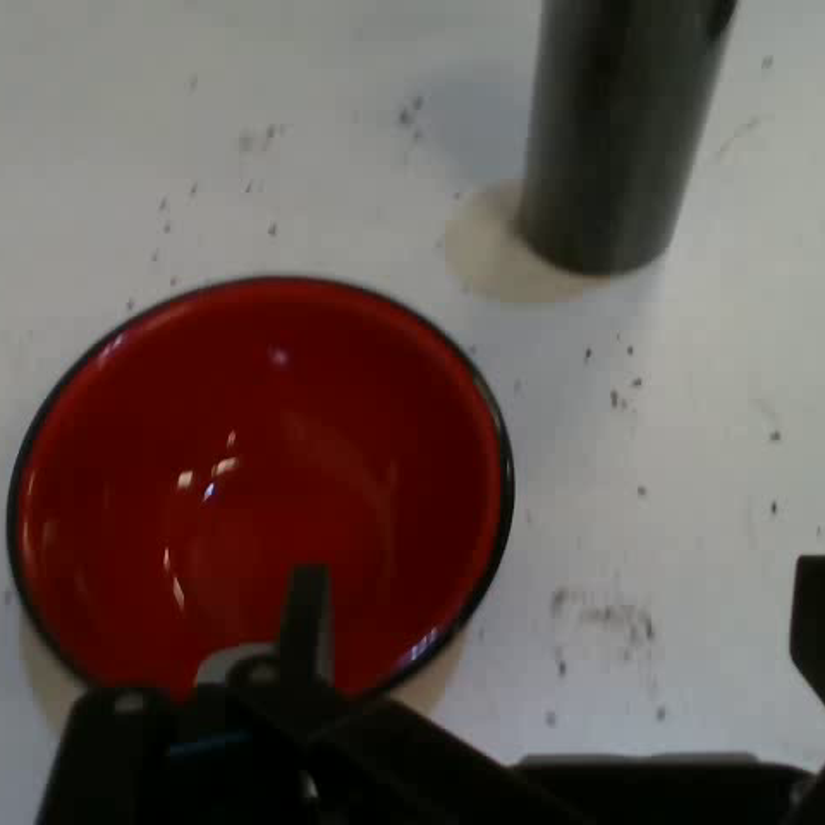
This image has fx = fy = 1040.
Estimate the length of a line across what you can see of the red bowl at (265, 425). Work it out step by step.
Physical span: about 15.7 cm
Edge pixels: (10, 491), (512, 481)
Apparent span = sqrt((512 - 10)^2 + (491 - 481)^2) = 502 px
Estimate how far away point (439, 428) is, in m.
0.348
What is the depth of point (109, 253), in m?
0.454
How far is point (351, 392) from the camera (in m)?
0.372
